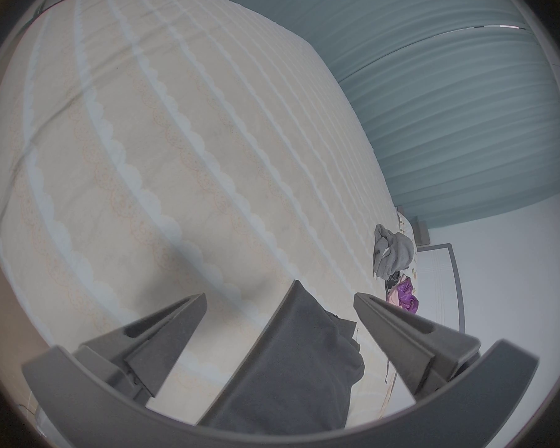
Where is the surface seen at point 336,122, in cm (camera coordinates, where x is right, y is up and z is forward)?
(20.3, 36.3, 49.7)

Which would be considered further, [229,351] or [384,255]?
[384,255]

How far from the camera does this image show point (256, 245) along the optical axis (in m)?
0.183

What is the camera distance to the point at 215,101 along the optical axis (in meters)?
0.172

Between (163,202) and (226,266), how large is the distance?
0.084 metres

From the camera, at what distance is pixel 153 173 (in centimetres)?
11.7

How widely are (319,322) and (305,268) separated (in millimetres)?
86

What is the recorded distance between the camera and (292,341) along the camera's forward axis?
17.9cm

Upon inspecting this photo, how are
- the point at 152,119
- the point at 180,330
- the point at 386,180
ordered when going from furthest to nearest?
1. the point at 386,180
2. the point at 152,119
3. the point at 180,330

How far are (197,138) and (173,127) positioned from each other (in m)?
0.029

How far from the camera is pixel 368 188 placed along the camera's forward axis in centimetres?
58.9

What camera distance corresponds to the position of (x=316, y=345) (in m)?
0.203

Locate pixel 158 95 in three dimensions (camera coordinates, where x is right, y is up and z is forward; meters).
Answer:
(-0.134, 0.140, 0.120)

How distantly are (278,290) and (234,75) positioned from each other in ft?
1.112

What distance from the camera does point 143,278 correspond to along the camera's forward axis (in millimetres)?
100

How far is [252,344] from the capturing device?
0.153m

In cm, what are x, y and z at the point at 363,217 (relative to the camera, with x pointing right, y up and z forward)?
(26.0, 2.0, 46.8)

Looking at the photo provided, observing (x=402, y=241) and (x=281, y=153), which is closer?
(x=281, y=153)

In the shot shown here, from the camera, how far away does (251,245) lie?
179mm

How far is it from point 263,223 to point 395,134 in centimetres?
153.2

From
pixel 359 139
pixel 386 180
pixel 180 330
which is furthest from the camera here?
pixel 386 180

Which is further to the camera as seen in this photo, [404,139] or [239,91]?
[404,139]

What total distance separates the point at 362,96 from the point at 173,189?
156.3 centimetres
